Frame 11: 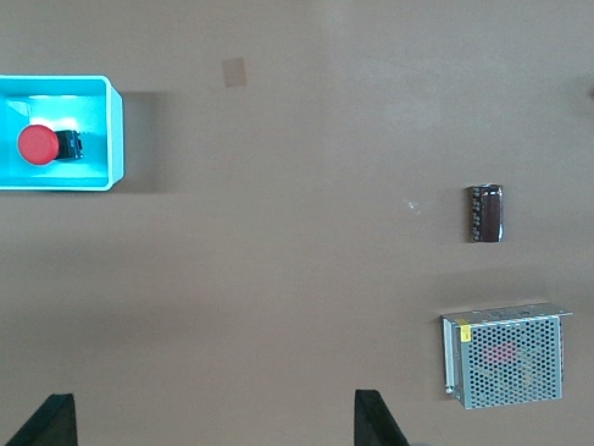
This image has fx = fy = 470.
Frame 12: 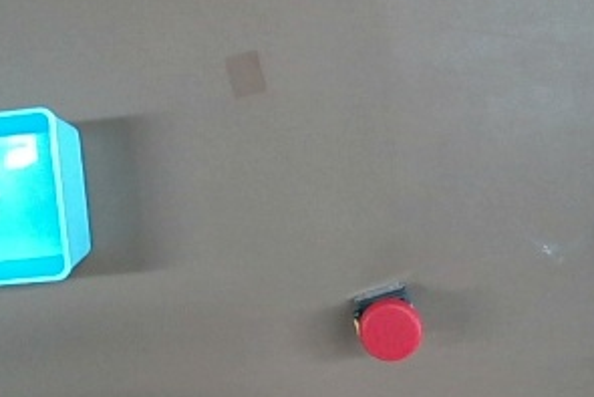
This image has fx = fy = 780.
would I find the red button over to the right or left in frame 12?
right
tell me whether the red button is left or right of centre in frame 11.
left
